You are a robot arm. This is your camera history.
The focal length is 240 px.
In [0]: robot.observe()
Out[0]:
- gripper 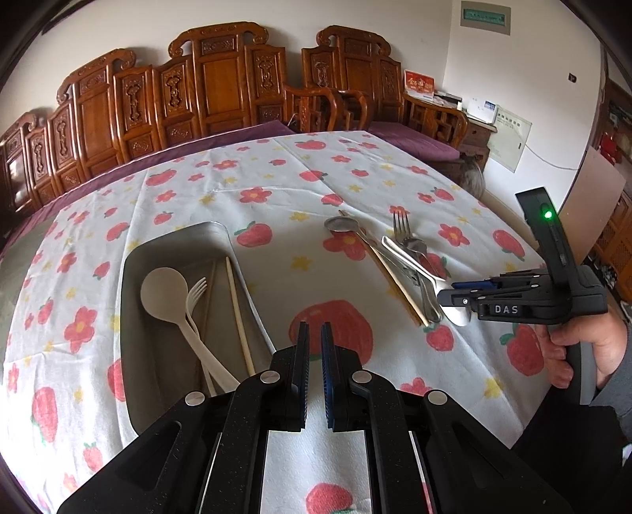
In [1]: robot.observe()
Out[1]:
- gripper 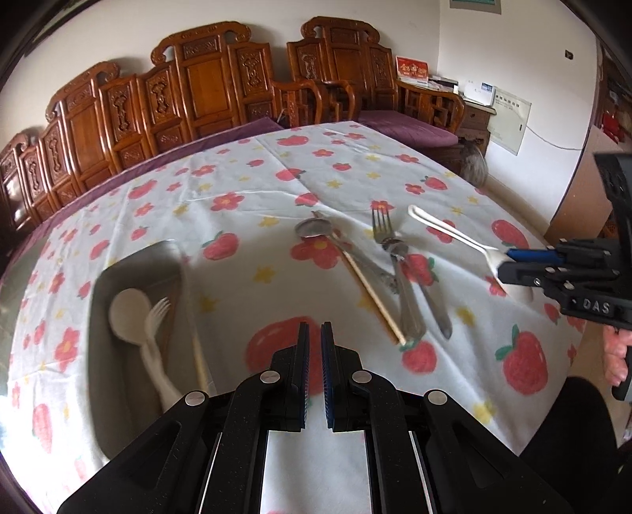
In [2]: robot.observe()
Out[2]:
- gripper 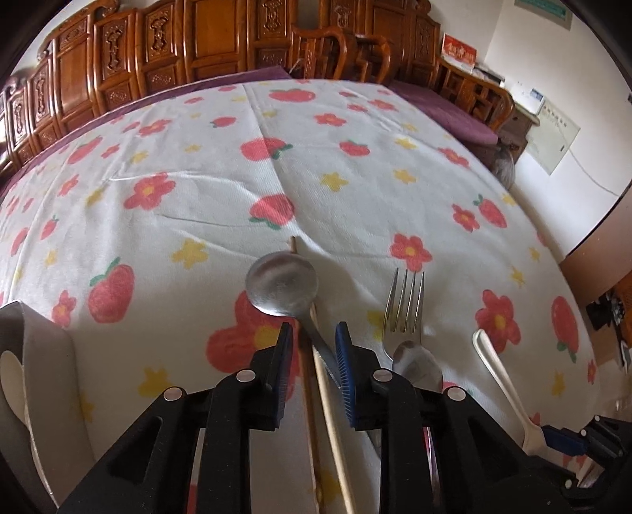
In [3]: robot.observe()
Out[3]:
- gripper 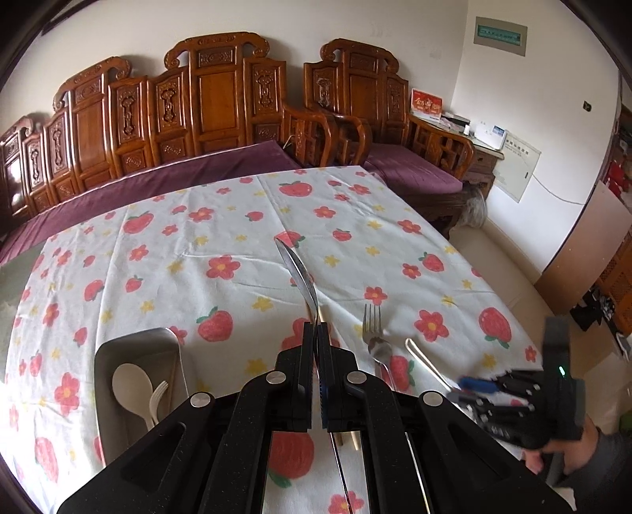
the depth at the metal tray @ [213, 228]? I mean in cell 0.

about 9.8 in

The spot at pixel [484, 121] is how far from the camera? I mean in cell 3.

about 46.8 in

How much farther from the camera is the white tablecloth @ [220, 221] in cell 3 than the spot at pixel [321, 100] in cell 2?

4.8 in

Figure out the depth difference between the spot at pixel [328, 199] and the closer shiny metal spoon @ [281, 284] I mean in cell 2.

about 2.2 in

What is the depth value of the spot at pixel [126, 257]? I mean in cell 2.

about 5.8 in

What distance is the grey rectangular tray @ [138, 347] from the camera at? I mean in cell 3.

about 8.7 in

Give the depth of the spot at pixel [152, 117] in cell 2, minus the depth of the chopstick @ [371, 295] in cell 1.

1.5 in

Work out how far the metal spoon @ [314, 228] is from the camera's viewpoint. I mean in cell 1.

about 12.1 in

